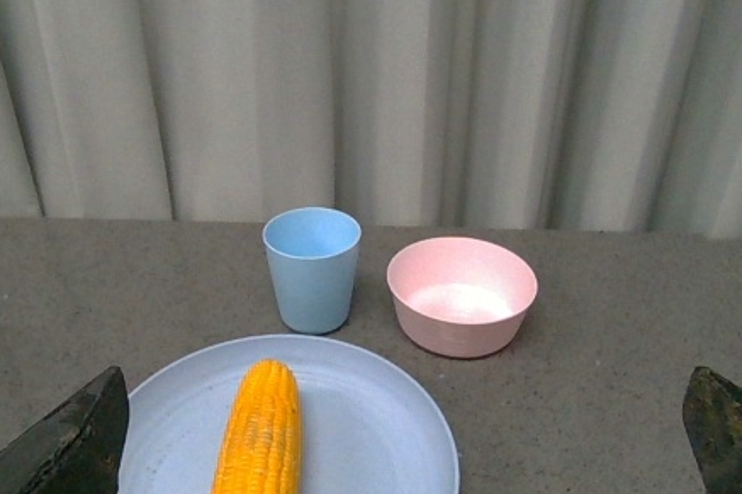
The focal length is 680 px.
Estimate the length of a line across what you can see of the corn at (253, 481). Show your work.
True span: about 4.6 cm
Opposite edges: (215, 479), (298, 485)
Span in the image = sqrt((298 - 215)^2 + (485 - 479)^2) = 83 px
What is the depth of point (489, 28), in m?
0.634
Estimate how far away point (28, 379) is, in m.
0.515
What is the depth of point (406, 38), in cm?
61.7
